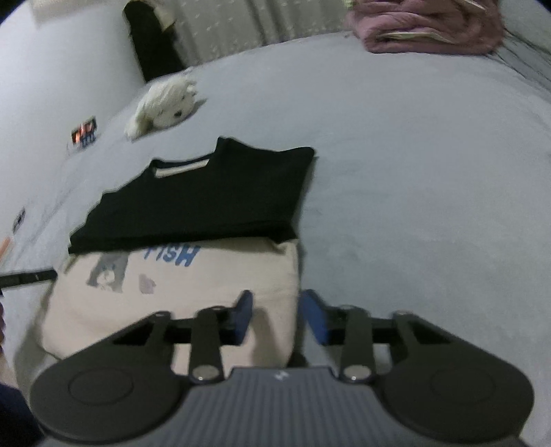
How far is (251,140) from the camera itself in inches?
14.28

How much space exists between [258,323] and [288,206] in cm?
10.0

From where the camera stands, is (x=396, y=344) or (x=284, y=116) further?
(x=284, y=116)

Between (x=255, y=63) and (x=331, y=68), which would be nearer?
(x=331, y=68)

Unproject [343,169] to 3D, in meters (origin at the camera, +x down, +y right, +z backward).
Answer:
(-0.072, 0.066, -0.261)

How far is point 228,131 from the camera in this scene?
0.409 metres

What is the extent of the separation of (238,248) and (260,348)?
0.325ft

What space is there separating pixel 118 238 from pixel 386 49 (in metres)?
0.803

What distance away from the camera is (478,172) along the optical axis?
0.673 ft

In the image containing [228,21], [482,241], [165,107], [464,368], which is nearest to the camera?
[464,368]

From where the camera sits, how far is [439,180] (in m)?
0.215

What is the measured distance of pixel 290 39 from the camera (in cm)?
170.7

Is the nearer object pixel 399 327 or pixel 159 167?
pixel 399 327

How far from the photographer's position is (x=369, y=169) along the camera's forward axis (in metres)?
0.250

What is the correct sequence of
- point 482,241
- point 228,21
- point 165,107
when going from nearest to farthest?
point 482,241
point 165,107
point 228,21

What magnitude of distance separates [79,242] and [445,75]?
2.455ft

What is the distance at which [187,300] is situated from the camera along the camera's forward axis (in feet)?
0.654

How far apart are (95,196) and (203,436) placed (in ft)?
1.839

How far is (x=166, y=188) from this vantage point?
1.013ft

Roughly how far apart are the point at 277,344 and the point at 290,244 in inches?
3.17

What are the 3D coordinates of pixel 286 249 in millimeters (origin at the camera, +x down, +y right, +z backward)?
(10, 4, -199)

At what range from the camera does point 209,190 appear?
0.268 metres

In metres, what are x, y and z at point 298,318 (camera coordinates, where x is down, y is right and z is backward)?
(0.051, 0.010, -0.155)
